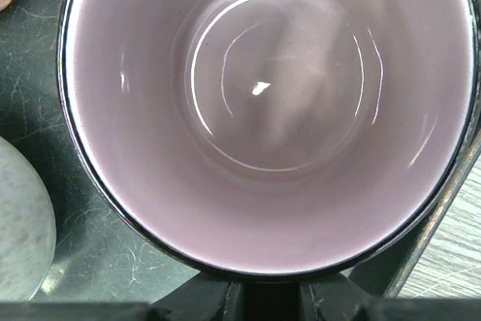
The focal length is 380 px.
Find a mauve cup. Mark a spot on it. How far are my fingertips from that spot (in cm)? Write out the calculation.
Where the fingertips would meet: pixel (272, 241), depth ≈ 14.9 cm
Mauve cup: pixel (271, 113), depth ≈ 13.7 cm
Ahead = object depth - fingertip depth = 13.7 - 14.9 = -1.2 cm
Right of the fingertips ≈ 0.0 cm
Down from the fingertips ≈ -4.7 cm
Distance = √(ahead² + right² + down²) = √((-1.2)² + 0.0² + (-4.7)²) = 4.9 cm
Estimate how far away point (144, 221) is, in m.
0.09
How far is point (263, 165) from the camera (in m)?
0.14
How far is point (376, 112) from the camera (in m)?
0.12
